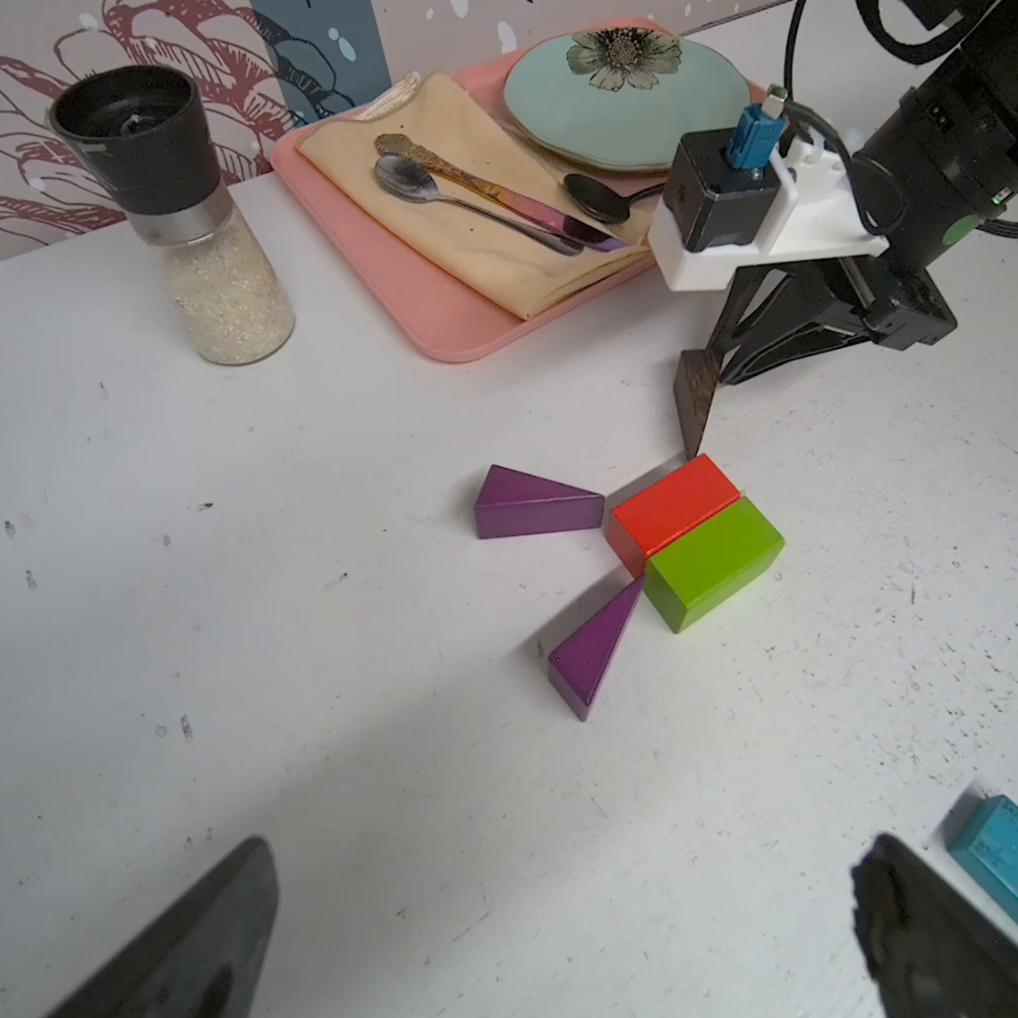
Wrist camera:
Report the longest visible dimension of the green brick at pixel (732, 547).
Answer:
~6.6 centimeters
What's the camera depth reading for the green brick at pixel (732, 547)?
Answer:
~28.1 centimeters
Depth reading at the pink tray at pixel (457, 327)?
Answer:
~38.2 centimeters
